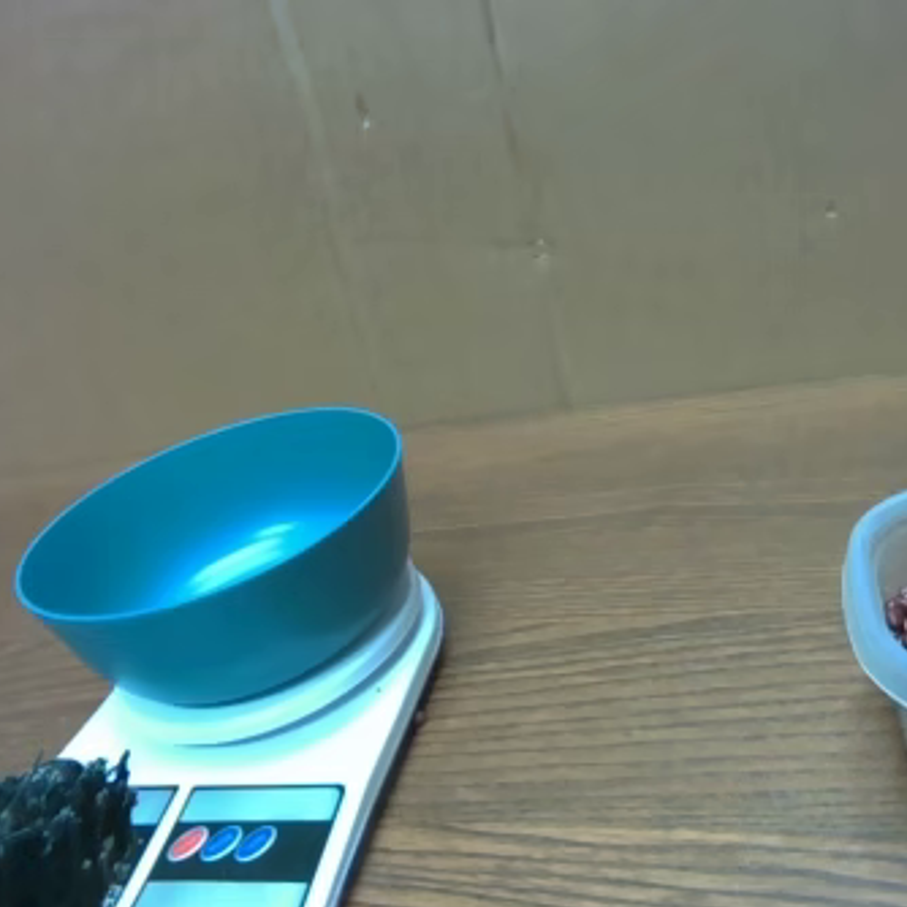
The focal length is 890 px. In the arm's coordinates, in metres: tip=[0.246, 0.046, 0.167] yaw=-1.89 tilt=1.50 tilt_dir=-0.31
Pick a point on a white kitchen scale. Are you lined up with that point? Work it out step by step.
White kitchen scale: pixel (259, 775)
Spot straight below the gripper: below the picture
Offset right in the picture: about -0.151 m
Offset up in the picture: about 0.177 m
Picture right, in the arm's axes = (cos(yaw), sin(yaw)) = (cos(-1.89), sin(-1.89)) = (-0.314, -0.949)
Picture up, in the arm's axes = (-sin(yaw), cos(yaw)) = (0.949, -0.314)
Move = offset right * picture right + offset up * picture up = -0.151 * (-0.314, -0.949) + 0.177 * (0.949, -0.314) = (0.215, 0.088) m
Goal = tip + move = (0.246, 0.046) + (0.215, 0.088) = (0.461, 0.134) m
Length of the move = sqrt(0.215^2 + 0.088^2) = 0.232 m
Lined up (within 0.02 m)? 0.232 >= 0.02, so no
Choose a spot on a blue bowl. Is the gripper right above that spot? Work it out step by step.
Blue bowl: pixel (205, 544)
Spot straight below the gripper: below the picture
Offset right in the picture: about -0.209 m
Offset up in the picture: about 0.307 m
Picture right, in the arm's axes = (cos(yaw), sin(yaw)) = (cos(-1.89), sin(-1.89)) = (-0.314, -0.949)
Picture up, in the arm's axes = (-sin(yaw), cos(yaw)) = (0.949, -0.314)
Move = offset right * picture right + offset up * picture up = -0.209 * (-0.314, -0.949) + 0.307 * (0.949, -0.314) = (0.357, 0.102) m
Goal = tip + move = (0.246, 0.046) + (0.357, 0.102) = (0.603, 0.148) m
Length of the move = sqrt(0.357^2 + 0.102^2) = 0.371 m
Lined up (within 0.02 m)? 0.371 >= 0.02, so no
